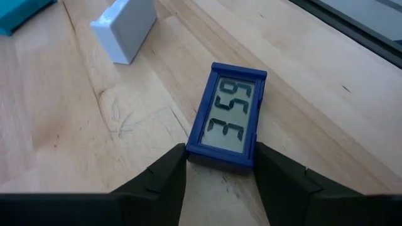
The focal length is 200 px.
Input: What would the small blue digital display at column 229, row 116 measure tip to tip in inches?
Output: 2.4 inches
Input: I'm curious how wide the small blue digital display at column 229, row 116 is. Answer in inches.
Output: 1.3 inches
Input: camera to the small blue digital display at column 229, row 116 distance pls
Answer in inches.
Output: 4.4 inches
